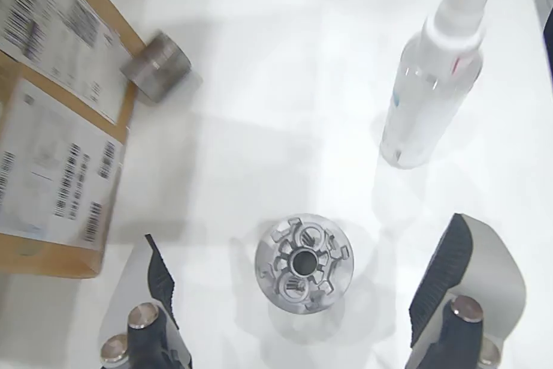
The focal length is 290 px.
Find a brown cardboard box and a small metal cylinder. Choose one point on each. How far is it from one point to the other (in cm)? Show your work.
Brown cardboard box: pixel (36, 101), depth ≈ 17.9 cm
Small metal cylinder: pixel (161, 63), depth ≈ 24.2 cm
Offset in the image plane ≈ 7.4 cm
Depth offset = 24.2 − 17.9 = 6.3 cm
Distance = √(offset in the image plane² + depth offset²) = √(7.4² + 6.3²) = 9.7 cm
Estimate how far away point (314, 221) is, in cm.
16.8
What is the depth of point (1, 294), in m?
0.247
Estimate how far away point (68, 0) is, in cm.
19.3
